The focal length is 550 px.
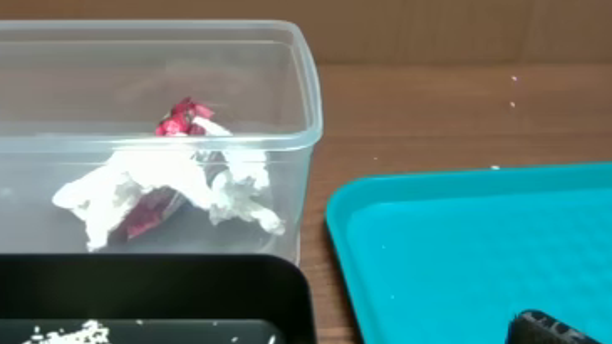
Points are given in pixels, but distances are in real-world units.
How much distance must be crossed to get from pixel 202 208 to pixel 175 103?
0.159 metres

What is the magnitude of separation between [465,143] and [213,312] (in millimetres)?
284

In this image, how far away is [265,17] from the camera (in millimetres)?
578

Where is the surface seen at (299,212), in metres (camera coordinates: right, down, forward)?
(-0.005, 0.023, 0.316)

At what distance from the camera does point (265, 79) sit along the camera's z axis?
0.433m

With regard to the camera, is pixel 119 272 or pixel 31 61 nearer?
pixel 119 272

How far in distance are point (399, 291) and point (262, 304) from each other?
86 mm

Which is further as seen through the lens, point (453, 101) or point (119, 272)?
point (453, 101)

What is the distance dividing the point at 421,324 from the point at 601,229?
0.551ft

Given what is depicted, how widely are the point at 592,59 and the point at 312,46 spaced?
329 millimetres

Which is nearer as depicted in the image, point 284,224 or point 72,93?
point 284,224

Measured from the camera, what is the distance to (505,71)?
629mm

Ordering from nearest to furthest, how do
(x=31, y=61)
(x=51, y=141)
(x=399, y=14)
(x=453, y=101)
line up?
1. (x=51, y=141)
2. (x=31, y=61)
3. (x=453, y=101)
4. (x=399, y=14)

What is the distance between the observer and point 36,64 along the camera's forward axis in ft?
1.342

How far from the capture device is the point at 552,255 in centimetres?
37.1

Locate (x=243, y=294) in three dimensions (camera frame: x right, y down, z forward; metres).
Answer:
(-0.034, 0.066, 0.298)

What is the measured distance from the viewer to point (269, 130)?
45.6 cm

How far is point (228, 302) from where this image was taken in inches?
11.80

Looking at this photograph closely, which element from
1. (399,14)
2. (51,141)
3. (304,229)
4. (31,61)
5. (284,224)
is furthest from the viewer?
(399,14)

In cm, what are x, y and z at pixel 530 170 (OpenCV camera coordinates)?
(16.8, -0.2, 43.1)

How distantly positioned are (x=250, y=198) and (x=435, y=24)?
39.2cm

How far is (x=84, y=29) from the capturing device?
398mm

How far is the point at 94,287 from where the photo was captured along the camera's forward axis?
0.945ft
